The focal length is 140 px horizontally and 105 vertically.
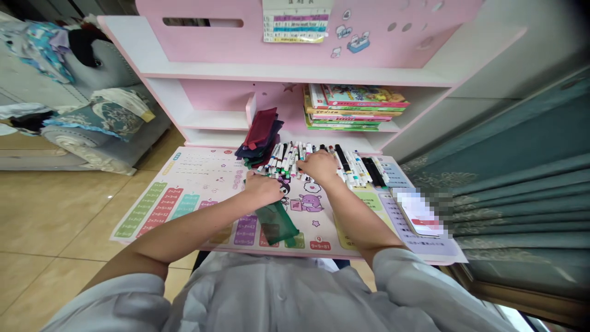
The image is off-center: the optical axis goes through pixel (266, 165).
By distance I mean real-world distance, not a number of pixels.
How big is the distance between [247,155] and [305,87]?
13.77 inches

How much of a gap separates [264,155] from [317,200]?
0.783 ft

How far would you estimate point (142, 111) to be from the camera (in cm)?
95.1

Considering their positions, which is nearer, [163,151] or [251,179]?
[251,179]

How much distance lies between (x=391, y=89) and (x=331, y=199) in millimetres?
460

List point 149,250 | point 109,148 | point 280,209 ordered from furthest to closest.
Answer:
1. point 109,148
2. point 280,209
3. point 149,250

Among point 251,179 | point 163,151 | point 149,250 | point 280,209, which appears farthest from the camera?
point 163,151

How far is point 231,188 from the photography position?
1.422ft

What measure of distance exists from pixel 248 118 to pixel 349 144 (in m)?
0.416

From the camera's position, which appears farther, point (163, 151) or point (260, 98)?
point (163, 151)

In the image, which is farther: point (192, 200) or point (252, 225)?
point (192, 200)

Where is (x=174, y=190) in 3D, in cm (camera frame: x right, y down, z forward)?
(-26.7, 9.6, 41.5)

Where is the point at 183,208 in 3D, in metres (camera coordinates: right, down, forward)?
(-0.222, 0.152, 0.380)

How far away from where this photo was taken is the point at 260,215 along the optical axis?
1.237 feet

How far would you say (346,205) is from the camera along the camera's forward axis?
0.291 m

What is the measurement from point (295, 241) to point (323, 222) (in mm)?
96

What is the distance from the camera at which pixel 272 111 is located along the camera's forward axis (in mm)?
493

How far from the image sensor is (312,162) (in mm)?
344

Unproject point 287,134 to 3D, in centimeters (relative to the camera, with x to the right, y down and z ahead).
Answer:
(9.4, -18.2, 63.3)

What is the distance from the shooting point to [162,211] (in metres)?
0.371

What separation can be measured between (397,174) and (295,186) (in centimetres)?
35.8

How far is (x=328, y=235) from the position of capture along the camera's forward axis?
0.346m

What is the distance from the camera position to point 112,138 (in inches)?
32.50
